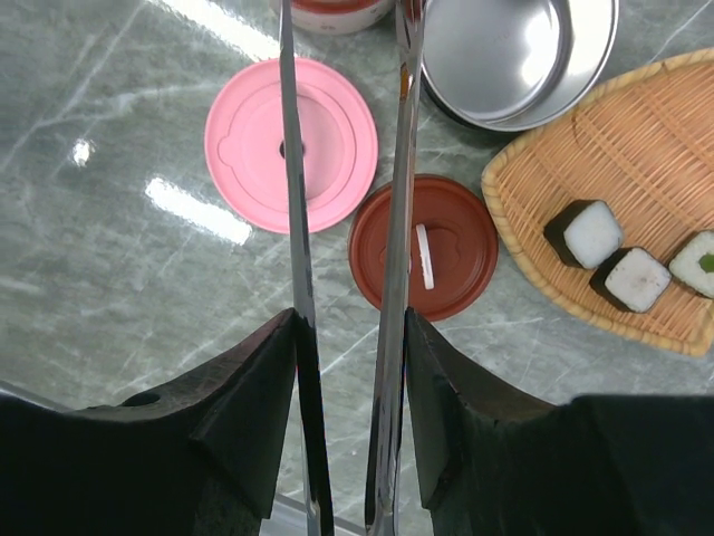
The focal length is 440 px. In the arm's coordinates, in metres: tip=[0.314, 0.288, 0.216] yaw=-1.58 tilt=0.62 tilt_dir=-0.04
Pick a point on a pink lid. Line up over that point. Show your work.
Pink lid: at (243, 125)
Where the gripper would land: (355, 228)
Gap right in the image ≈ -0.077 m
Gap up in the image ≈ 0.073 m
Image right, in the arm's axes = (cos(yaw), sin(yaw)) = (cos(-1.58), sin(-1.58)) = (-0.009, -1.000)
Image up, in the arm's axes = (-sin(yaw), cos(yaw)) = (1.000, -0.009)
Move = gap right · image right + gap up · image up = -0.077 · (-0.009, -1.000) + 0.073 · (1.000, -0.009) = (0.074, 0.076) m
New position = tip + move = (0.314, 0.288) + (0.074, 0.076) = (0.388, 0.364) m
Distance to move = √(0.074² + 0.076²) = 0.106 m
Lined up before moving (within 0.02 m)? 0.106 ≥ 0.02, so no
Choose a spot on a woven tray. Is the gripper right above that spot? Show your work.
Woven tray: at (633, 147)
Where the gripper would land: (355, 228)
Gap right in the image ≈ 0.207 m
Gap up in the image ≈ 0.059 m
Image right, in the arm's axes = (cos(yaw), sin(yaw)) = (cos(-1.58), sin(-1.58)) = (-0.009, -1.000)
Image up, in the arm's axes = (-sin(yaw), cos(yaw)) = (1.000, -0.009)
Move = gap right · image right + gap up · image up = 0.207 · (-0.009, -1.000) + 0.059 · (1.000, -0.009) = (0.057, -0.208) m
New position = tip + move = (0.314, 0.288) + (0.057, -0.208) = (0.371, 0.080) m
Distance to move = √(0.057² + (-0.208)²) = 0.216 m
Lined up (within 0.02 m)? 0.216 ≥ 0.02, so no
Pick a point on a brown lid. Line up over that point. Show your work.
Brown lid: at (462, 239)
Where the gripper would land: (355, 228)
Gap right in the image ≈ 0.082 m
Gap up in the image ≈ -0.009 m
Image right, in the arm's axes = (cos(yaw), sin(yaw)) = (cos(-1.58), sin(-1.58)) = (-0.009, -1.000)
Image up, in the arm's axes = (-sin(yaw), cos(yaw)) = (1.000, -0.009)
Move = gap right · image right + gap up · image up = 0.082 · (-0.009, -1.000) + (-0.009) · (1.000, -0.009) = (-0.010, -0.082) m
New position = tip + move = (0.314, 0.288) + (-0.010, -0.082) = (0.304, 0.206) m
Distance to move = √((-0.010)² + (-0.082)²) = 0.083 m
Lined up before moving (within 0.02 m)? 0.083 ≥ 0.02, so no
